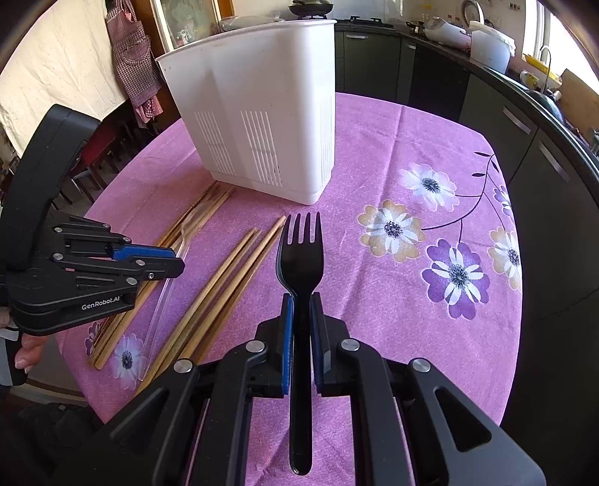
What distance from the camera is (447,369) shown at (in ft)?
0.403

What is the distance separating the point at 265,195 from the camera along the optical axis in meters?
0.227

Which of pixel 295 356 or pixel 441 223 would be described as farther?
pixel 441 223

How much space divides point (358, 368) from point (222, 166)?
215 mm

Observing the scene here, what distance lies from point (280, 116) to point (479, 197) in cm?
23.4

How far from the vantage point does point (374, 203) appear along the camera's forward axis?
0.208 m

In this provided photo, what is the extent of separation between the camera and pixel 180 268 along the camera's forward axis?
7.03 inches

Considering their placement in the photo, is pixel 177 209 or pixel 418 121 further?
pixel 418 121

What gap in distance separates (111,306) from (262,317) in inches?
4.12

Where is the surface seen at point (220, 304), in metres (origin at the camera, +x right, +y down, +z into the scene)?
(-0.060, 0.045, 0.169)

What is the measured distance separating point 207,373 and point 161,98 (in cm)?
149.3

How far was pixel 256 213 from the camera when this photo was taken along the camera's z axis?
21.5 centimetres

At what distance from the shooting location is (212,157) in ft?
0.688

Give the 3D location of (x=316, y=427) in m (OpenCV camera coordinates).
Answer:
(0.013, 0.117, 0.115)

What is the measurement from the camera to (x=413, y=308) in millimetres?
152

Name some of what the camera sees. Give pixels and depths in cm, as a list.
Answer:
- purple flowered cloth (431, 224): 18.9 cm
- white slotted utensil holder (262, 131): 15.4 cm
- black plastic fork (301, 262): 13.3 cm

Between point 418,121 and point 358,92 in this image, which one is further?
point 358,92

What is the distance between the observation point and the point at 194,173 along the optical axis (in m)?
0.265
